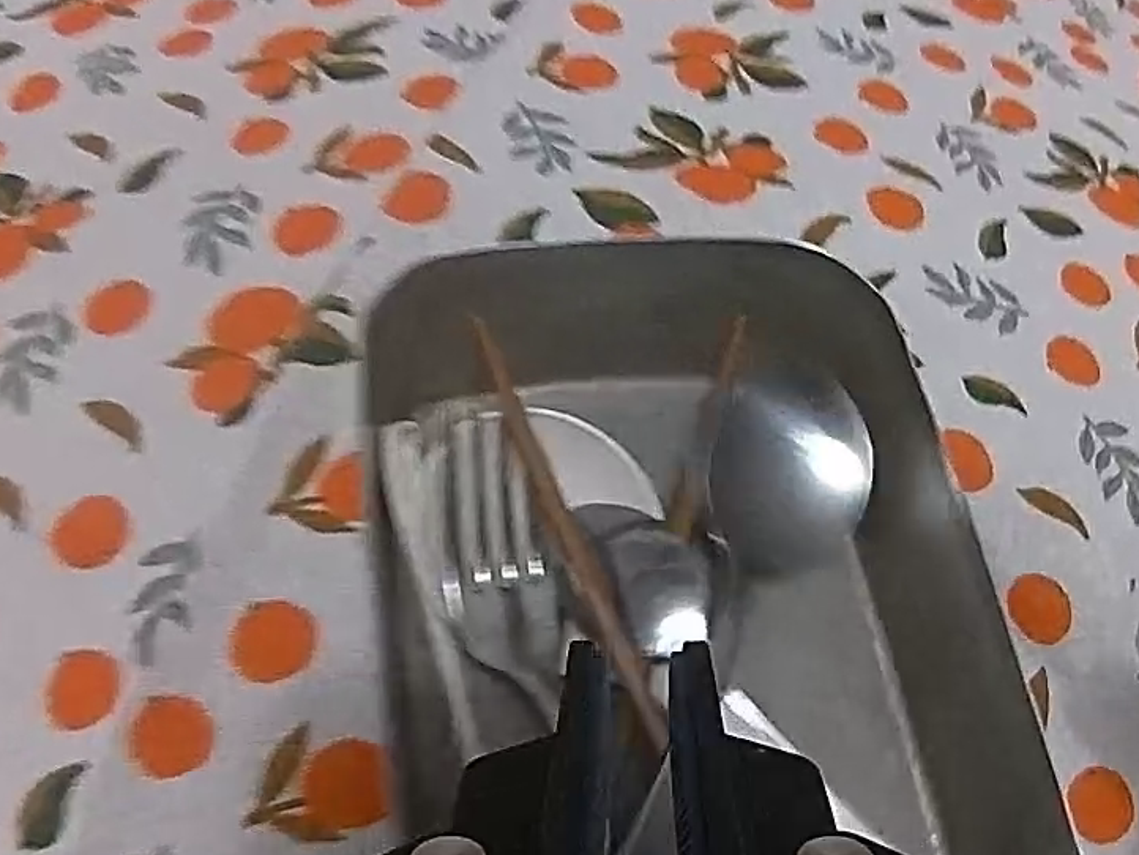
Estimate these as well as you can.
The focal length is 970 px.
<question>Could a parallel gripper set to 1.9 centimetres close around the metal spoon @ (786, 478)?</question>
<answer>no</answer>
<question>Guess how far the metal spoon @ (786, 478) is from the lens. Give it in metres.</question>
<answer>Somewhere near 0.232 metres.</answer>
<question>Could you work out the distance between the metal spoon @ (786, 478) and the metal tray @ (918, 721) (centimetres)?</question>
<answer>Roughly 6.8 centimetres in a straight line.</answer>
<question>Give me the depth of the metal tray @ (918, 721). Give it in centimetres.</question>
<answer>The depth is 22.2 centimetres.</answer>
